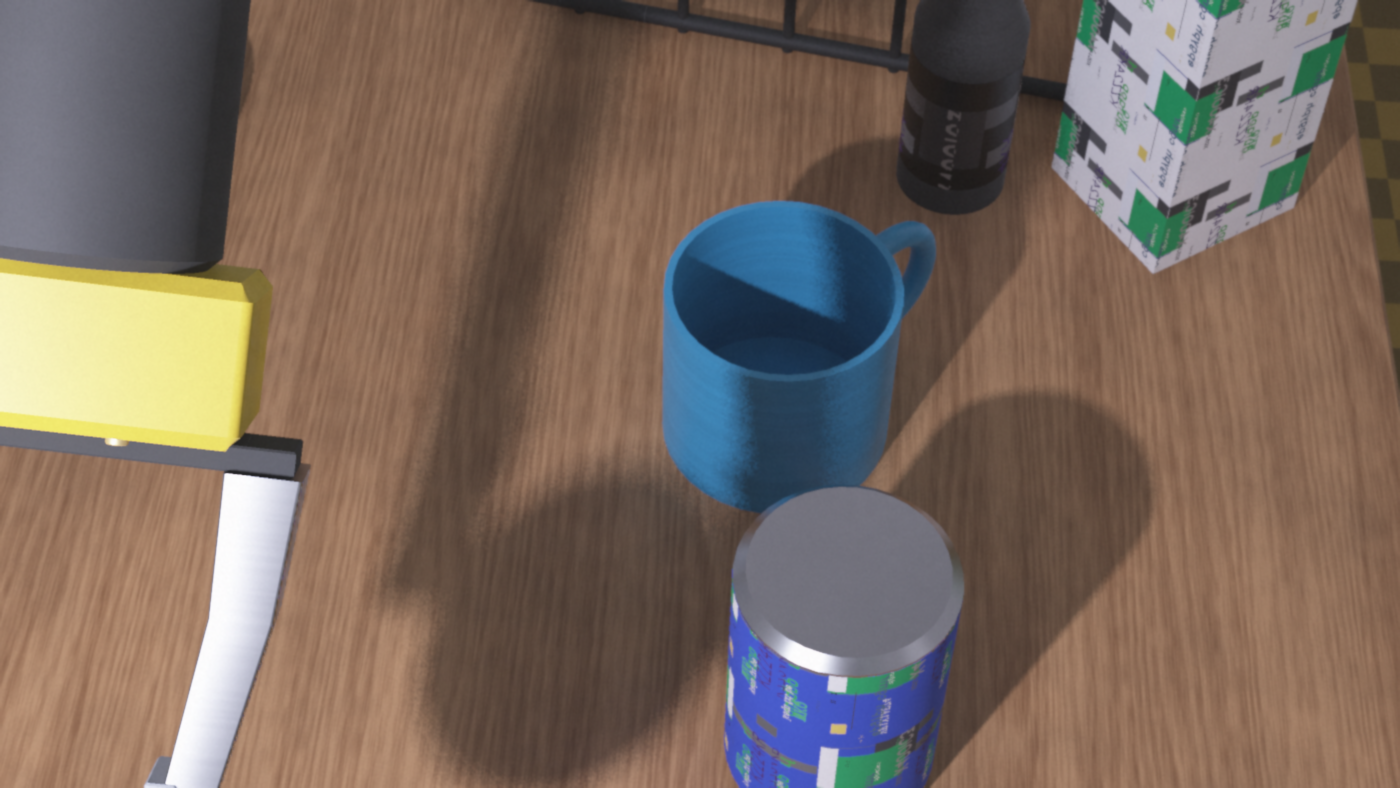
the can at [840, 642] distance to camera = 74.7 centimeters.
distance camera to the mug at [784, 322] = 95.6 centimeters.
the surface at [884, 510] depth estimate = 77.9 centimeters.
